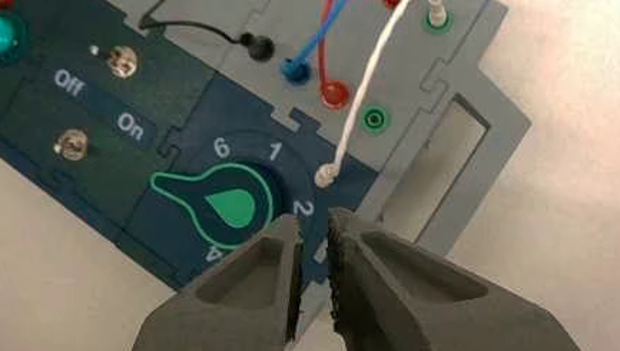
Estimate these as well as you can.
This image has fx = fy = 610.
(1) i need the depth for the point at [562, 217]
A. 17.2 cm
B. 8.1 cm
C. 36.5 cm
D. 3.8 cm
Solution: C
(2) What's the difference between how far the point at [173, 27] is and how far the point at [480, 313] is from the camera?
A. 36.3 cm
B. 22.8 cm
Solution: B
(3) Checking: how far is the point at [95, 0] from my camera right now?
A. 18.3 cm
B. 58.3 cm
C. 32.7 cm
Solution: C
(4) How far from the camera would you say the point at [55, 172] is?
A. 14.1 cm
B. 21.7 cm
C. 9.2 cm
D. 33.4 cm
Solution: D
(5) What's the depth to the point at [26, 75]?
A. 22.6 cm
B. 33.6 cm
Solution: B
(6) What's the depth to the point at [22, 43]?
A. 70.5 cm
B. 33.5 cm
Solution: B
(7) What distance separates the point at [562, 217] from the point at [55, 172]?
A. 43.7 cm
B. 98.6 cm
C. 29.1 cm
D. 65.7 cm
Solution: C
